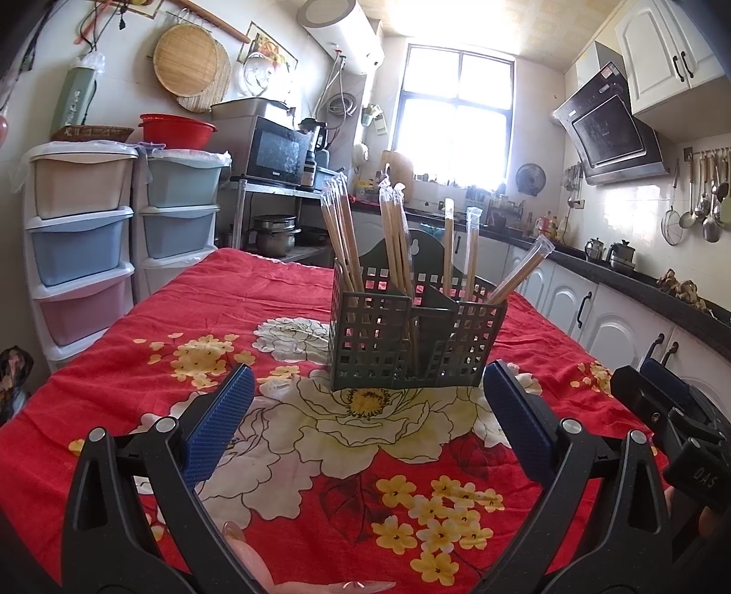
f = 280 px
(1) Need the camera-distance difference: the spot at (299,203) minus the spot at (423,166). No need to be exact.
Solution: -35cm
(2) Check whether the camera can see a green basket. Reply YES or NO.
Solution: YES
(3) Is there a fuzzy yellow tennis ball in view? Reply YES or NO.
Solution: NO
